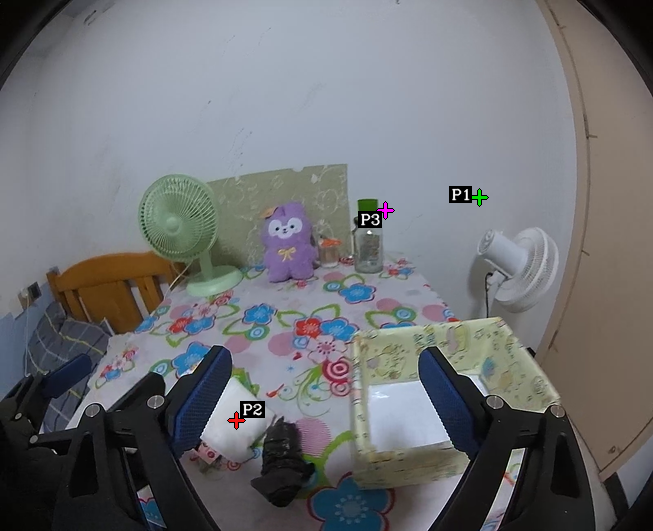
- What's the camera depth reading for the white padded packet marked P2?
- 24.0 centimetres.
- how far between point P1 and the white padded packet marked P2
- 89.0 centimetres.
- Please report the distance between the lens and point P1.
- 70.3 centimetres.
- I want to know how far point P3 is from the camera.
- 72.1 centimetres.
